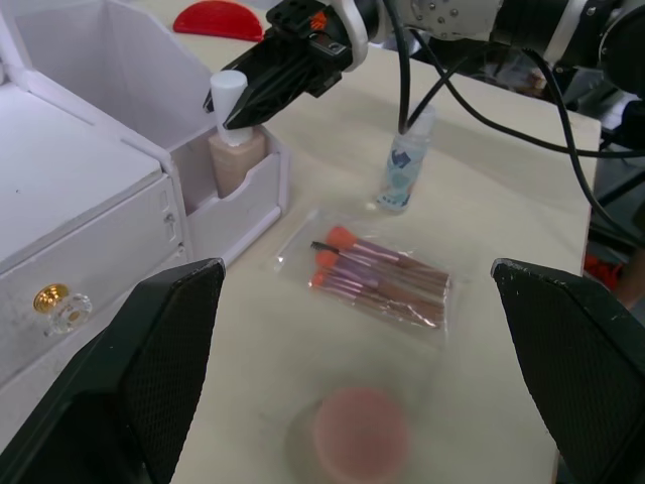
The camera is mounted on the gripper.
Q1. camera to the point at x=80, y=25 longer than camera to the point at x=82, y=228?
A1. Yes.

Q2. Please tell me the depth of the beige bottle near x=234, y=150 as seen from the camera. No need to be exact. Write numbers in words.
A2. Twenty-nine centimetres.

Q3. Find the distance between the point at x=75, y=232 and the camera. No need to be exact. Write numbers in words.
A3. Seventeen centimetres.

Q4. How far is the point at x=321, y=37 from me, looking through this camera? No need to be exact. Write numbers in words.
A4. Twenty-six centimetres.

